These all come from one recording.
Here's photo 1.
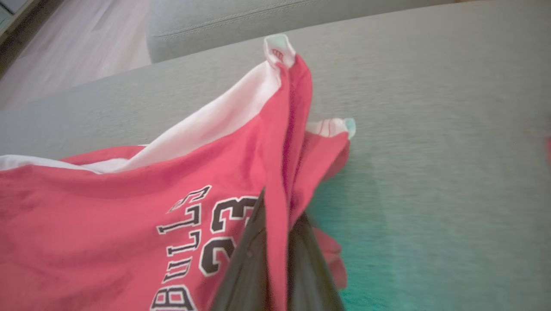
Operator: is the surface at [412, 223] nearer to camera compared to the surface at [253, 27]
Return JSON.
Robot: {"result": true}
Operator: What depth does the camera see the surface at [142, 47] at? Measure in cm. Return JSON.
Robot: {"result_cm": 105.1}
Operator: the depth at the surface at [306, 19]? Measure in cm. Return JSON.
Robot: {"result_cm": 32.6}
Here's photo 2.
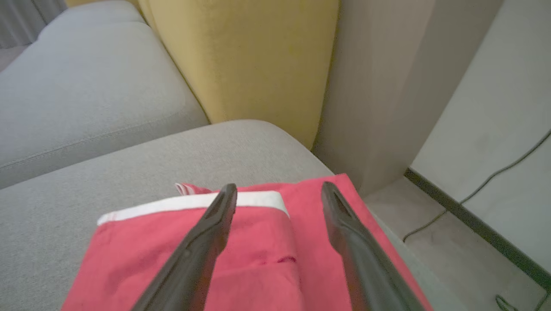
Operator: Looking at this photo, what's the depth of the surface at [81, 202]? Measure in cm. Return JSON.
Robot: {"result_cm": 24.3}
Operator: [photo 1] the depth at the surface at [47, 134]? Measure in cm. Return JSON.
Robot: {"result_cm": 24.7}
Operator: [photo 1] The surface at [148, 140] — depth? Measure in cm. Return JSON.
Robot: {"result_cm": 18.9}
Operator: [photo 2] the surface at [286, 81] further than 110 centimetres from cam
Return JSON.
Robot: {"result": false}
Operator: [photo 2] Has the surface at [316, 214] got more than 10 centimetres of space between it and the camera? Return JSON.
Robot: {"result": true}
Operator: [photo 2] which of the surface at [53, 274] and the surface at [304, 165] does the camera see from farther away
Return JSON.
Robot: {"result": "surface at [304, 165]"}
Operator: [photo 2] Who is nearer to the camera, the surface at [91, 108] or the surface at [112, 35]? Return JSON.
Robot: {"result": "surface at [91, 108]"}
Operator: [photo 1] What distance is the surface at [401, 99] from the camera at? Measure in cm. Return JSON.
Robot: {"result_cm": 15.2}
